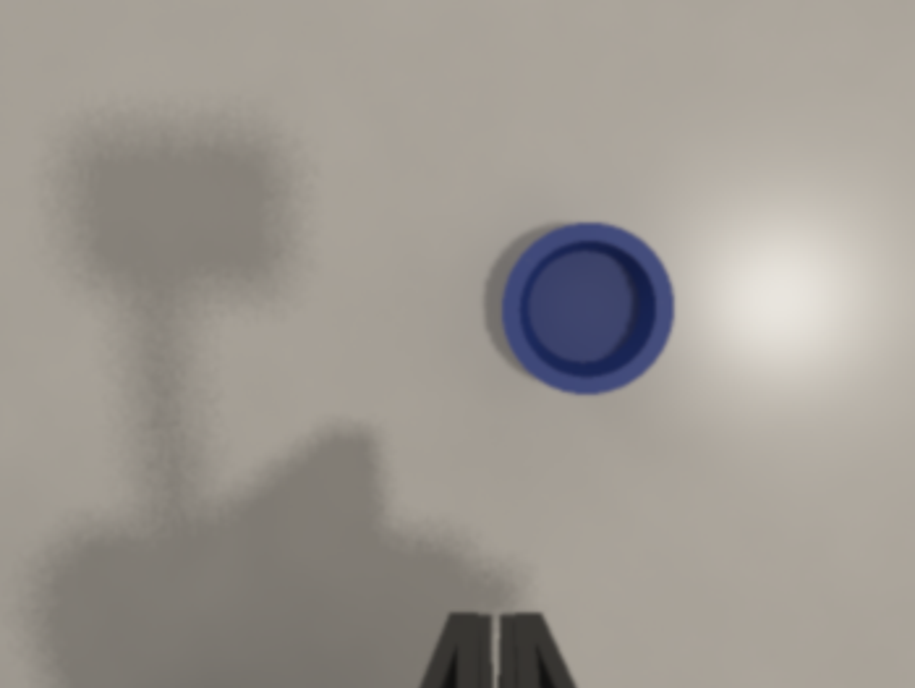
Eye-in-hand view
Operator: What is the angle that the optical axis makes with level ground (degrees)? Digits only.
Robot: 83
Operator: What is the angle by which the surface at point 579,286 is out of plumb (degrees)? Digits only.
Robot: 90
